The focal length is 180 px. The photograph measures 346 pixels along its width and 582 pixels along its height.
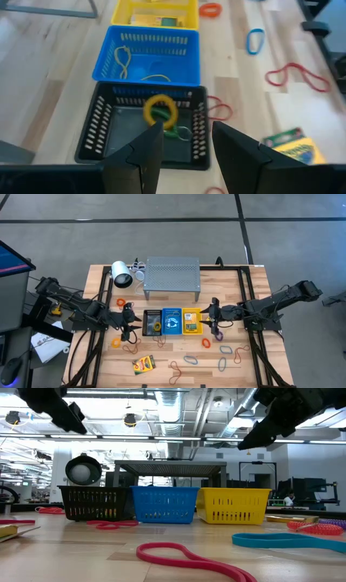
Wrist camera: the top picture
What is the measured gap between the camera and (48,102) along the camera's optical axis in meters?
0.287

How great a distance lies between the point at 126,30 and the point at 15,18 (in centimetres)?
28.2

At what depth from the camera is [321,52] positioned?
0.363 m

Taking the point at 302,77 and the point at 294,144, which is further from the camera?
the point at 302,77

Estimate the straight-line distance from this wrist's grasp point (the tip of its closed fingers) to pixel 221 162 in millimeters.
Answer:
28

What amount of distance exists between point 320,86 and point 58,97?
1.539 feet

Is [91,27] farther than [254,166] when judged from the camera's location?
Yes

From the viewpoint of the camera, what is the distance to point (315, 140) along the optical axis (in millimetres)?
273

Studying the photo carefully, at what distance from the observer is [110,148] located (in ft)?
0.830

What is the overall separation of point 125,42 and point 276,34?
325mm

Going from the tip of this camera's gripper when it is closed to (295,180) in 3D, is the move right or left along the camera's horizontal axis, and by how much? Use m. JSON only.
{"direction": "right", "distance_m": 0.021}

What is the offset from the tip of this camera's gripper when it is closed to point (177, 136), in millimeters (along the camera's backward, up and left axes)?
(-151, -38, 5)

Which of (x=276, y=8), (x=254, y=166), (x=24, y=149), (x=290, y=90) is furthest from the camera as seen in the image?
(x=276, y=8)

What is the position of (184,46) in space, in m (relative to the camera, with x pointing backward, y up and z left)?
(-0.322, 0.097, -0.019)

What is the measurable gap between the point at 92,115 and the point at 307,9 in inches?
21.31

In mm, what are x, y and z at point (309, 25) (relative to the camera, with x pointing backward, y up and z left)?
(-394, 167, -310)

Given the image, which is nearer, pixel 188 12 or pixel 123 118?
pixel 123 118

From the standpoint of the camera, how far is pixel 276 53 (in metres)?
0.358

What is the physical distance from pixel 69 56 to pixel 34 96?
9.6 centimetres

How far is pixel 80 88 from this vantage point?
0.302 meters

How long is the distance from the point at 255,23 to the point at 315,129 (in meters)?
0.256

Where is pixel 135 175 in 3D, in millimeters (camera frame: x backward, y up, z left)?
(-52, -23, 11)

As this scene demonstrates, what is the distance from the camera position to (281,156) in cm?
6.4

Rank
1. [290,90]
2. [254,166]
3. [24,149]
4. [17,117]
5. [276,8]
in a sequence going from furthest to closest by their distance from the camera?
[276,8] → [290,90] → [17,117] → [24,149] → [254,166]

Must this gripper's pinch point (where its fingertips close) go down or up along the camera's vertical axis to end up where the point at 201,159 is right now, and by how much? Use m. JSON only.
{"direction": "down", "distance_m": 0.057}

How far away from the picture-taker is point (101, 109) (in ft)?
0.810

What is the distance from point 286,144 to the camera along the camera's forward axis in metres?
0.259
